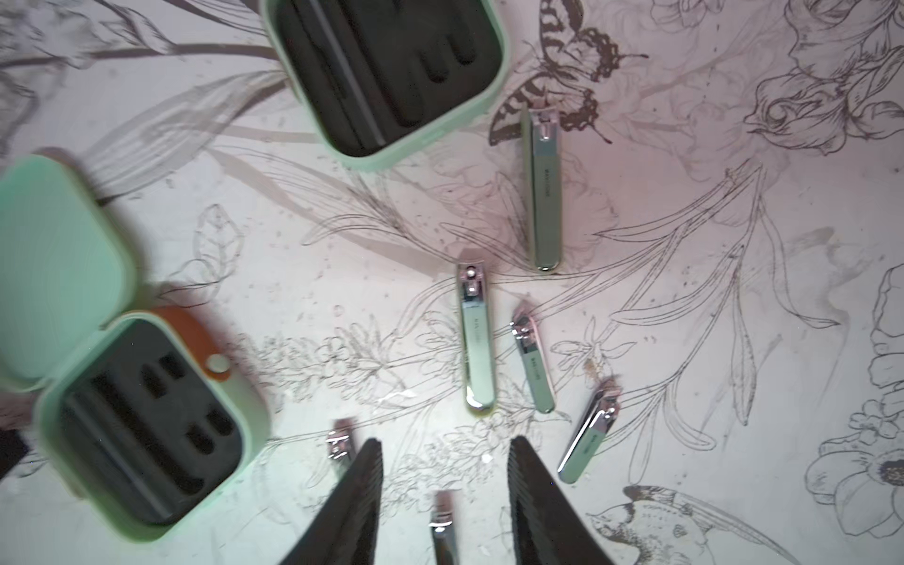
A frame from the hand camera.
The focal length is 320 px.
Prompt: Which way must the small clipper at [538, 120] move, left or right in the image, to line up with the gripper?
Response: left

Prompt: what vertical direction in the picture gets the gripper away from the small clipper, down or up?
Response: down

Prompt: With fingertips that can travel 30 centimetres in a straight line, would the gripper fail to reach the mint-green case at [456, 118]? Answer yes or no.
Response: no

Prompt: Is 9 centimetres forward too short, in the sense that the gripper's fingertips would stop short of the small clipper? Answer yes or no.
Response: yes

